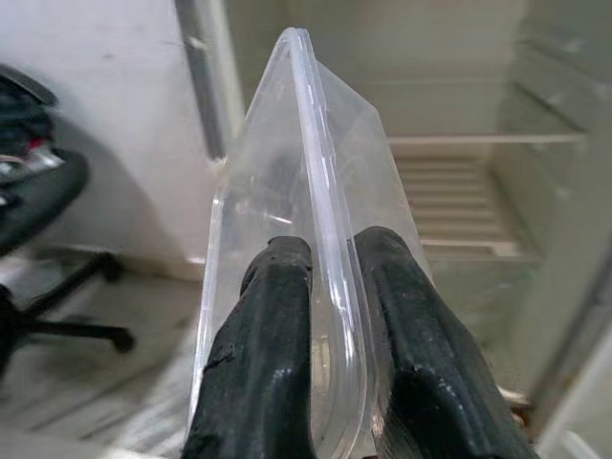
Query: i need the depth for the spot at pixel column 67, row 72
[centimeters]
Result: 91.2 cm
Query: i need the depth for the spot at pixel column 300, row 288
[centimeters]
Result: 6.9 cm
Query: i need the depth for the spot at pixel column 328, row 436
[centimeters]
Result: 7.7 cm
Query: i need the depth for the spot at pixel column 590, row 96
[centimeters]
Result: 45.2 cm
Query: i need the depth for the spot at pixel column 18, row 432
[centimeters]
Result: 86.5 cm
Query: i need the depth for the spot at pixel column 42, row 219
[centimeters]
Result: 80.7 cm
